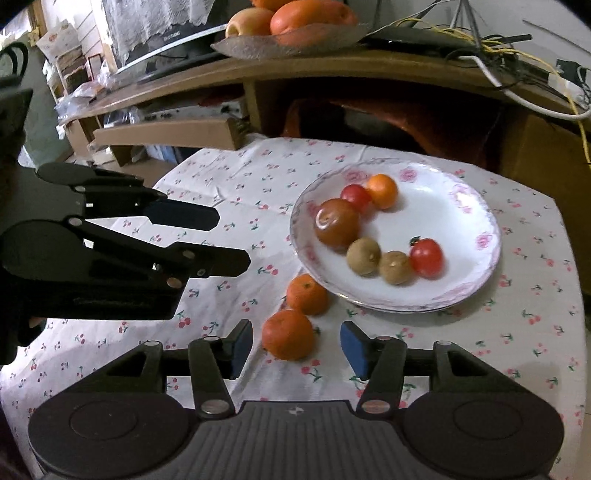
(1) The spot at pixel <487, 245> — depth in centimeters?
Solution: 18.3 centimetres
(2) The spot at pixel <425, 240> — depth in centimeters?
Solution: 19.4 centimetres
(3) The spot at pixel <433, 236> — depth in centimeters?
Solution: 22.7 centimetres
(4) The spot at pixel <277, 41> — depth in centimeters?
Solution: 26.2 centimetres
(5) The spot at pixel <119, 278> — depth in centimeters?
Solution: 9.5 centimetres
